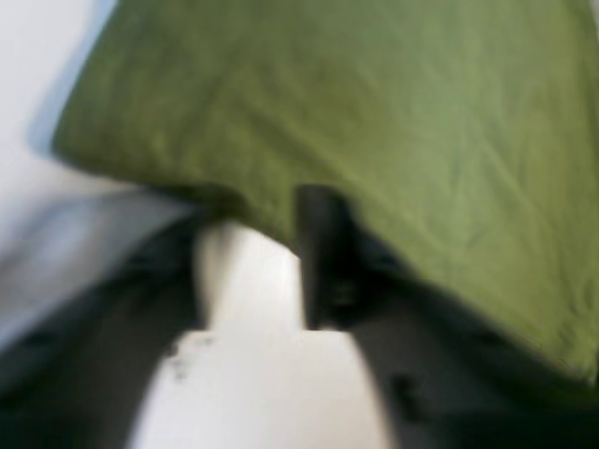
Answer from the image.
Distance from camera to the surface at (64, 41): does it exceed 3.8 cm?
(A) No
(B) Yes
B
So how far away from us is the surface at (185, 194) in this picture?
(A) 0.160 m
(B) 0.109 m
B
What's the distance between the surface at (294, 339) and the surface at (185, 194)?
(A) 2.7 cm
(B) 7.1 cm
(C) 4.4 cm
B
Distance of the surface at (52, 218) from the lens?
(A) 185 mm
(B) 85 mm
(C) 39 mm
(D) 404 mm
B
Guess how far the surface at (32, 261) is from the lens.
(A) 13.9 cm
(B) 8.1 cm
B
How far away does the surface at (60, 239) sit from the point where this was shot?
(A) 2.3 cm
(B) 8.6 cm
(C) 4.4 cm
B
